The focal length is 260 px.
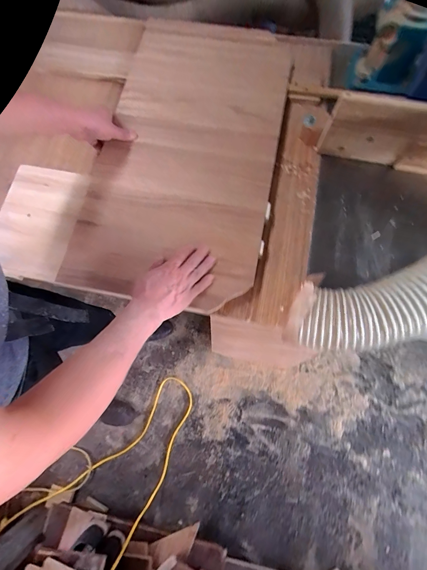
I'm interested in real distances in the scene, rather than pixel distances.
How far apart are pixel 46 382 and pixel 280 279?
433mm

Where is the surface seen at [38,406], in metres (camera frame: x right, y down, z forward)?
(-0.176, 0.122, 0.266)

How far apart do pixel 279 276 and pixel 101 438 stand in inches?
45.11

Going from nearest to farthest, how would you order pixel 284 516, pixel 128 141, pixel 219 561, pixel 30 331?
pixel 30 331 → pixel 128 141 → pixel 219 561 → pixel 284 516

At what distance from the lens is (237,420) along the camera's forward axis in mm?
1184

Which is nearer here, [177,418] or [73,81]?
[73,81]

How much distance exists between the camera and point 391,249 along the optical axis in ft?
1.852

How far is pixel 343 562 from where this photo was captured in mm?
1045

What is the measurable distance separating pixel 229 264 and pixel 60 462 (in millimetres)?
1285

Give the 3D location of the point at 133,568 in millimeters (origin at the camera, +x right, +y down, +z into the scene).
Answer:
(-271, 958, 892)

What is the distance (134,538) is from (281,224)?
3.911 feet

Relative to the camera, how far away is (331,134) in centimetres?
55.5

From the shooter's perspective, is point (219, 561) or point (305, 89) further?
point (219, 561)

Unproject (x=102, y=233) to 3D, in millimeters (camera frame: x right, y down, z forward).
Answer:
(-229, -108, 547)

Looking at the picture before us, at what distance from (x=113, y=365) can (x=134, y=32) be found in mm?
757

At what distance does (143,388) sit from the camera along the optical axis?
122.7 centimetres

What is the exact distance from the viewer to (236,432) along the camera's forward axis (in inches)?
46.29

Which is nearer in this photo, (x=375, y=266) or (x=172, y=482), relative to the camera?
(x=375, y=266)

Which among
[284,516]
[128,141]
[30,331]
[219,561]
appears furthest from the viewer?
[284,516]

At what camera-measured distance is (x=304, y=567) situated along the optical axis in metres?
1.044

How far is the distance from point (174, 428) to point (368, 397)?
34.95 inches

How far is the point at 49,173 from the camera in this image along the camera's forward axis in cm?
58.6

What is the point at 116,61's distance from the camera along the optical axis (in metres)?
0.627
